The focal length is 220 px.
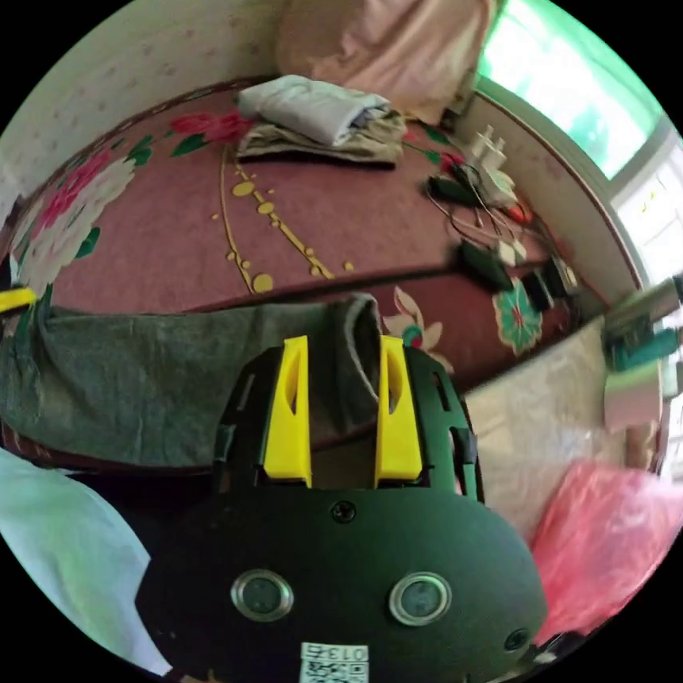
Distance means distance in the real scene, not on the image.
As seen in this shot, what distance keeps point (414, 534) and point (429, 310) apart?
407 mm

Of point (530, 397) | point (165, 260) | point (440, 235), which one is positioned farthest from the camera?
point (440, 235)

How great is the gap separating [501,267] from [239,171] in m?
0.713

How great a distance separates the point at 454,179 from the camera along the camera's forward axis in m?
0.554

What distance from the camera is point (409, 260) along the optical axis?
425 mm

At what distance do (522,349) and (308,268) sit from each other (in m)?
0.519

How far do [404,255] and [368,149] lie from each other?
30.4cm

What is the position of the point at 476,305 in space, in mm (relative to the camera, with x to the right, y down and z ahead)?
(294, -78, 427)

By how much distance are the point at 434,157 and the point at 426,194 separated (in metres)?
0.285

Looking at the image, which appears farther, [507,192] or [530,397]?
[507,192]

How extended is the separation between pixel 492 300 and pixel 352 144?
0.513m

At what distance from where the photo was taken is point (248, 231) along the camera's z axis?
0.399m

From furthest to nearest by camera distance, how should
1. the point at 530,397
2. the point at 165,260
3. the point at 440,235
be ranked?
the point at 440,235, the point at 165,260, the point at 530,397

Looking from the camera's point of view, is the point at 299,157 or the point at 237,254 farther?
the point at 299,157

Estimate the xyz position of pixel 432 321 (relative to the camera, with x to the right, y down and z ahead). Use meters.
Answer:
(0.172, -0.038, 0.398)

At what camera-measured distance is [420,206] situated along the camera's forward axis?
47.9 centimetres

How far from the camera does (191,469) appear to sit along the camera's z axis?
0.265 meters

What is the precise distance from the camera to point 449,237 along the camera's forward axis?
0.463 meters

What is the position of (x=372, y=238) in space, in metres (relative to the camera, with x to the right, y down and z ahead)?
(0.064, -0.211, 0.427)

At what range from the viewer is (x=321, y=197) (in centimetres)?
44.6

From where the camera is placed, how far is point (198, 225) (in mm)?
393

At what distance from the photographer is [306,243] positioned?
0.404 metres

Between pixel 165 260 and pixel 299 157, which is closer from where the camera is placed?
pixel 165 260
